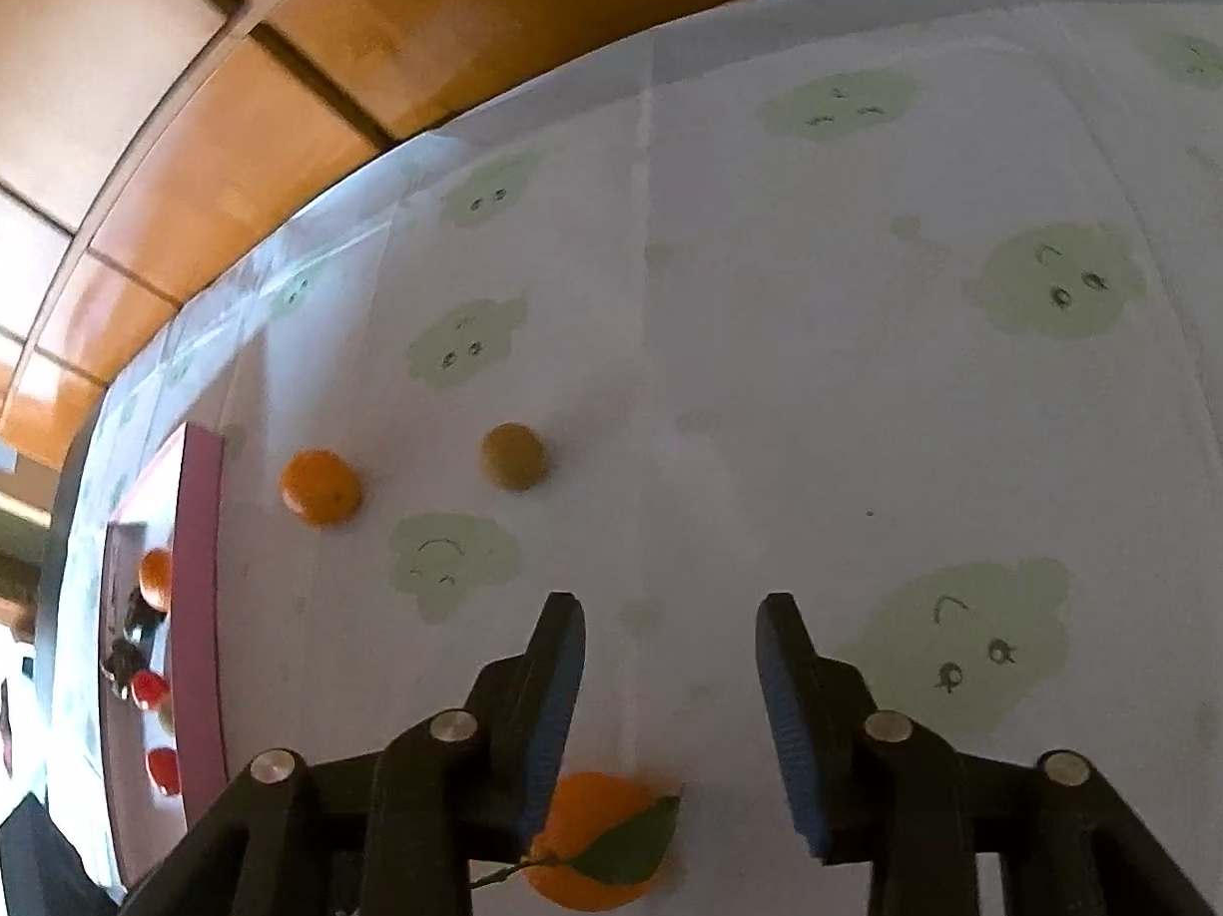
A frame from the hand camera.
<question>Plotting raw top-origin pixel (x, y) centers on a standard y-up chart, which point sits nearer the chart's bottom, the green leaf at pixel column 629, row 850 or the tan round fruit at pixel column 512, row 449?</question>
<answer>the tan round fruit</answer>
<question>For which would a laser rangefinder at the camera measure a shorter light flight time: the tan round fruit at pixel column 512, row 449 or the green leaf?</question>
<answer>the green leaf</answer>
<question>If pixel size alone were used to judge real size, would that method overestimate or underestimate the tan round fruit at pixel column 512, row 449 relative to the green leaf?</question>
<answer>underestimate</answer>
